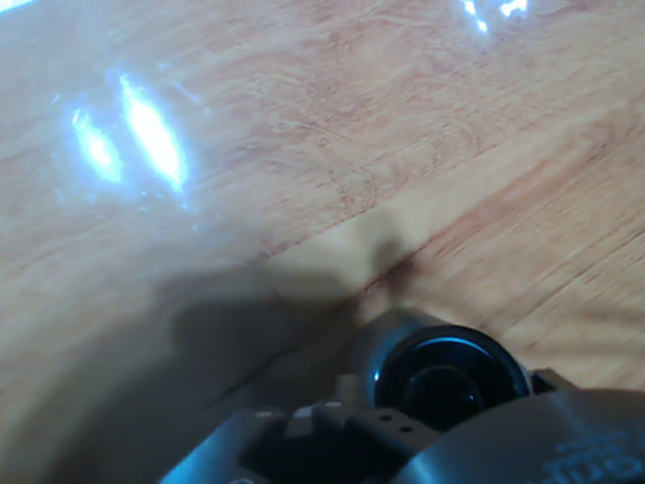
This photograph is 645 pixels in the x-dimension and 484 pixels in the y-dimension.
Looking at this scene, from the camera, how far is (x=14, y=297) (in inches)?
12.18

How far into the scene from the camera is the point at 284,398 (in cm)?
34.5

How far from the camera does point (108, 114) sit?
12.46 inches

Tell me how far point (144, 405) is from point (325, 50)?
0.217m

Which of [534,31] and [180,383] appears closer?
[180,383]

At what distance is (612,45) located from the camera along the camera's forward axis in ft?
1.273

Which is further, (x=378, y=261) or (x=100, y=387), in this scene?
(x=378, y=261)

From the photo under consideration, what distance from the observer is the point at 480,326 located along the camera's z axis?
1.226 feet

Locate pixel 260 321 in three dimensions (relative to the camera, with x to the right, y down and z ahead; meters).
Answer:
(-0.035, 0.045, 0.340)

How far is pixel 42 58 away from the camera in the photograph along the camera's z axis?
0.308 meters

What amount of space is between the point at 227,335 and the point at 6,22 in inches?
7.54

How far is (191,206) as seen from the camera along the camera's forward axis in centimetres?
32.8

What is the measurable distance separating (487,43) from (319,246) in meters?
0.160

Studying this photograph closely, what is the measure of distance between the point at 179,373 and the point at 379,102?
7.41 inches

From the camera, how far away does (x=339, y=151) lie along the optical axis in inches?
13.65

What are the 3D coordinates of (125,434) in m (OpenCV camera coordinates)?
(-0.104, 0.102, 0.325)

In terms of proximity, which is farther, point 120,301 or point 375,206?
point 375,206

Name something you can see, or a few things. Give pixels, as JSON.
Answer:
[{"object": "lid", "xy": [442, 378]}]
